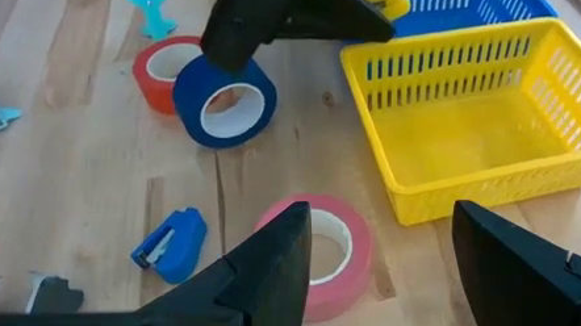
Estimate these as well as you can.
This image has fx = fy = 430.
- If the two objects switched spots, which would shift right in the camera's view, the pink tape roll at pixel (337, 289) or the red roll at pixel (164, 57)?
= the red roll
- If a tool must reach the pink tape roll at pixel (337, 289) from the side not facing the blue tape roll at pixel (217, 129), is that left or right, from the camera's view?
= right
